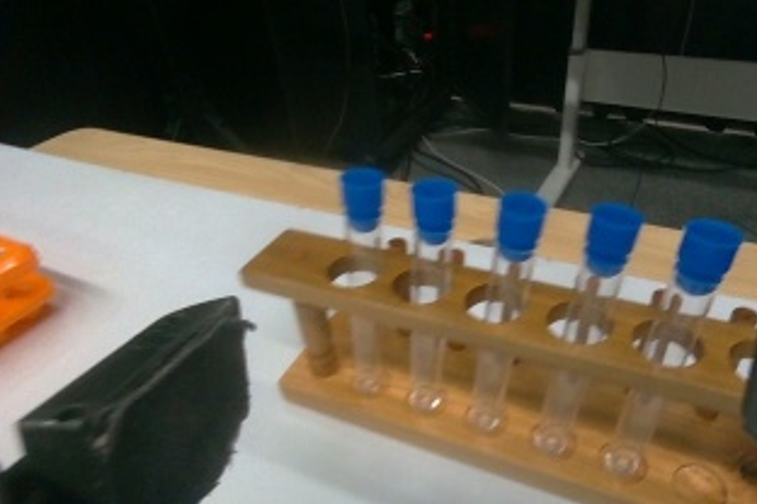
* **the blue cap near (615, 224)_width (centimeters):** 1.4
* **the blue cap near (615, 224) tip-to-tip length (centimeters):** 2.2
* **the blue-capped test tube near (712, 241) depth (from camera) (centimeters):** 15.1
